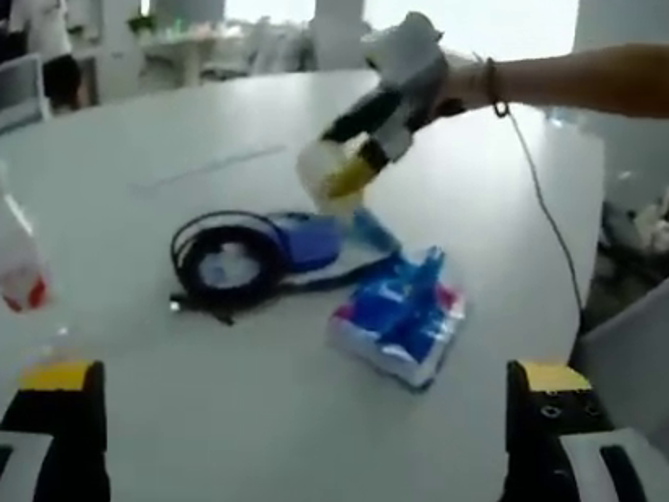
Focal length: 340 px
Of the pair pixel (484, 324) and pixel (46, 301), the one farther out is pixel (484, 324).
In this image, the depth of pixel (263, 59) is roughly 2.02 m.
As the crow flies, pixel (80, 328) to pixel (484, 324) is 0.40 m.
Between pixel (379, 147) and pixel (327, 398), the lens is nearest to pixel (327, 398).
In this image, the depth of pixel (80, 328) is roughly 0.25 m.
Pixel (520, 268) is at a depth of 0.41 m.
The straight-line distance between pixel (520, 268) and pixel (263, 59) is 2.19 m.
